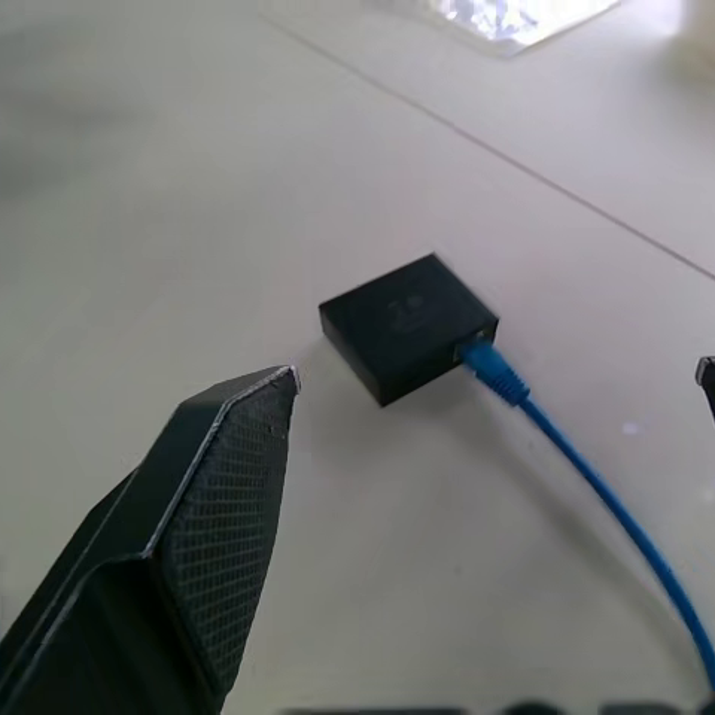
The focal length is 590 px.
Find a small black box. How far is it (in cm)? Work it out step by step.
Location: (399, 326)
Edges: (346, 359), (468, 290)
Size in the image = √((468 - 346)² + (359 - 290)²) = 140 px
Real size ≈ 5.3 cm
Depth = focal length × real size / size in the image = 590 × 5.3 / 140 = 22.3 cm
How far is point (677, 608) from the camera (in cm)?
17.0
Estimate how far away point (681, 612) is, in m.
0.167
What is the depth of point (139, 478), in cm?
6.5
